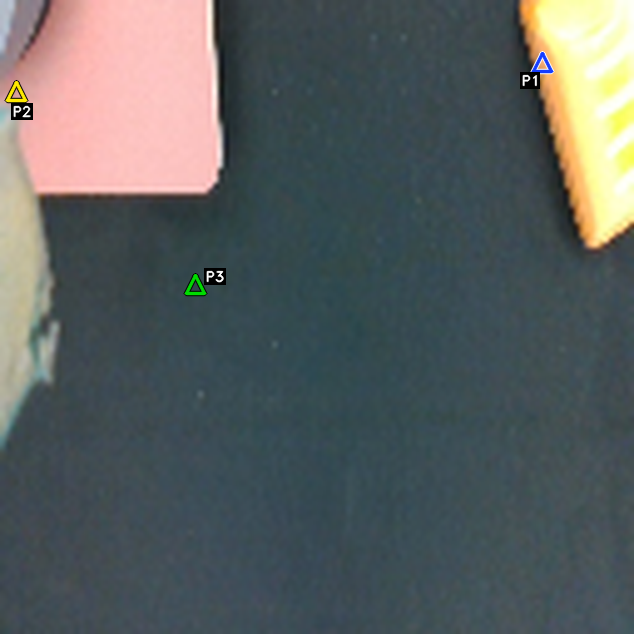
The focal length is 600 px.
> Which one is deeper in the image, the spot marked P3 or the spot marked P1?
The spot marked P3.
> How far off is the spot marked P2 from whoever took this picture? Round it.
0.29 metres.
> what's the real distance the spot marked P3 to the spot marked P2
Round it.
0.12 metres.
